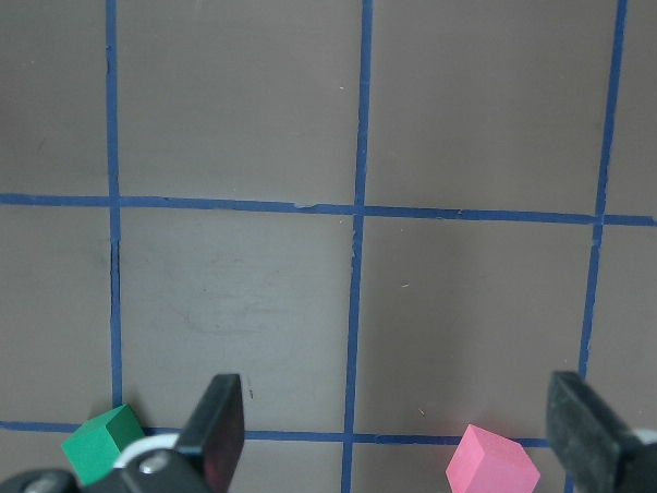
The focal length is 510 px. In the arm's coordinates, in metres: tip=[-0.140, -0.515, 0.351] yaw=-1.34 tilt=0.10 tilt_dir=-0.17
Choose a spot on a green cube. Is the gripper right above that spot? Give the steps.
Green cube: pixel (93, 447)
Where the gripper would land: (363, 259)
Gap right in the image ~ -0.255 m
Gap up in the image ~ -0.165 m
Image right, in the arm's axes = (cos(yaw), sin(yaw)) = (cos(-1.34), sin(-1.34)) = (0.229, -0.973)
Image up, in the arm's axes = (-sin(yaw), cos(yaw)) = (0.973, 0.229)
Move = gap right * image right + gap up * image up = -0.255 * (0.229, -0.973) + (-0.165) * (0.973, 0.229) = (-0.219, 0.210) m
Goal = tip + move = (-0.140, -0.515) + (-0.219, 0.210) = (-0.359, -0.305) m
Distance to move = sqrt((-0.219)**2 + 0.210**2) = 0.303 m
Lined up (within 0.02 m)? 0.303 >= 0.02, so no
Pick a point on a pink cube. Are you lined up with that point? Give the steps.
Pink cube: pixel (493, 475)
Where the gripper would land: (363, 259)
Gap right in the image ~ 0.116 m
Gap up in the image ~ -0.197 m
Image right, in the arm's axes = (cos(yaw), sin(yaw)) = (cos(-1.34), sin(-1.34)) = (0.229, -0.973)
Image up, in the arm's axes = (-sin(yaw), cos(yaw)) = (0.973, 0.229)
Move = gap right * image right + gap up * image up = 0.116 * (0.229, -0.973) + (-0.197) * (0.973, 0.229) = (-0.165, -0.158) m
Goal = tip + move = (-0.140, -0.515) + (-0.165, -0.158) = (-0.305, -0.673) m
Distance to move = sqrt((-0.165)**2 + (-0.158)**2) = 0.228 m
Lined up (within 0.02 m)? 0.228 >= 0.02, so no
